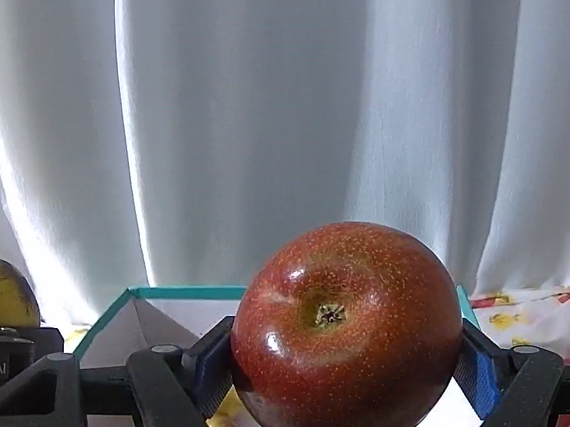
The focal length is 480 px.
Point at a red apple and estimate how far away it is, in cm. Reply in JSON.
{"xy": [345, 339], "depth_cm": 10.0}
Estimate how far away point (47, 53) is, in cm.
35.6
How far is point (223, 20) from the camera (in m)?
0.361
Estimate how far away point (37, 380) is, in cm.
7.3
